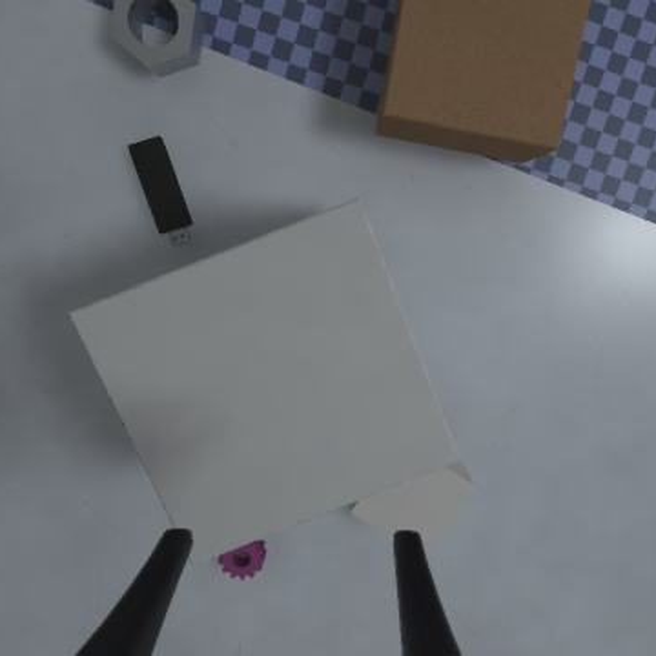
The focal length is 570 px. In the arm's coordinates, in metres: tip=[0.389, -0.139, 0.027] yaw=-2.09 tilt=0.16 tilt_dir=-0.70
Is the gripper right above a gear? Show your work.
Gear: at (245, 563)
Spot straight below the gripper: (312, 411)
Gap right in the picture: about -0.037 m
Gap up in the picture: about -0.110 m
Picture right, in the arm's axes = (cos(yaw), sin(yaw)) = (cos(-2.09), sin(-2.09)) = (-0.496, -0.868)
Picture up, in the arm's axes = (-sin(yaw), cos(yaw)) = (0.868, -0.496)
Move = gap right * picture right + gap up * picture up = -0.037 * (-0.496, -0.868) + (-0.110) * (0.868, -0.496) = (-0.077, 0.087) m
Goal = tip + move = (0.389, -0.139) + (-0.077, 0.087) = (0.312, -0.052) m
Distance to move = sqrt((-0.077)^2 + 0.087^2) = 0.116 m
Lined up (within 0.02 m)? 0.116 >= 0.02, so no
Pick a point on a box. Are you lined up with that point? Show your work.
Box: at (270, 381)
Spot straight below the gripper: (312, 411)
Gap right in the picture: about -0.012 m
Gap up in the picture: about 0.009 m
Picture right, in the arm's axes = (cos(yaw), sin(yaw)) = (cos(-2.09), sin(-2.09)) = (-0.496, -0.868)
Picture up, in the arm's axes = (-sin(yaw), cos(yaw)) = (0.868, -0.496)
Move = gap right * picture right + gap up * picture up = -0.012 * (-0.496, -0.868) + 0.009 * (0.868, -0.496) = (0.014, 0.006) m
Goal = tip + move = (0.389, -0.139) + (0.014, 0.006) = (0.403, -0.133) m
Distance to move = sqrt(0.014^2 + 0.006^2) = 0.015 m
Lined up (within 0.02 m)? 0.015 < 0.02, so yes
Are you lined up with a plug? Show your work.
Plug: at (161, 188)
Spot straight below the gripper: (312, 411)
Gap right in the picture: about -0.072 m
Gap up in the picture: about 0.073 m
Picture right, in the arm's axes = (cos(yaw), sin(yaw)) = (cos(-2.09), sin(-2.09)) = (-0.496, -0.868)
Picture up, in the arm's axes = (-sin(yaw), cos(yaw)) = (0.868, -0.496)
Move = gap right * picture right + gap up * picture up = -0.072 * (-0.496, -0.868) + 0.073 * (0.868, -0.496) = (0.099, 0.026) m
Goal = tip + move = (0.389, -0.139) + (0.099, 0.026) = (0.488, -0.113) m
Distance to move = sqrt(0.099^2 + 0.026^2) = 0.102 m
Lined up (within 0.02 m)? 0.102 >= 0.02, so no
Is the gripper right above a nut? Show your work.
Nut: at (168, 55)
Spot straight below the gripper: (312, 411)
Gap right in the picture: about -0.063 m
Gap up in the picture: about 0.126 m
Picture right, in the arm's axes = (cos(yaw), sin(yaw)) = (cos(-2.09), sin(-2.09)) = (-0.496, -0.868)
Picture up, in the arm's axes = (-sin(yaw), cos(yaw)) = (0.868, -0.496)
Move = gap right * picture right + gap up * picture up = -0.063 * (-0.496, -0.868) + 0.126 * (0.868, -0.496) = (0.141, -0.008) m
Goal = tip + move = (0.389, -0.139) + (0.141, -0.008) = (0.530, -0.147) m
Distance to move = sqrt(0.141^2 + (-0.008)^2) = 0.141 m
Lined up (within 0.02 m)? 0.141 >= 0.02, so no
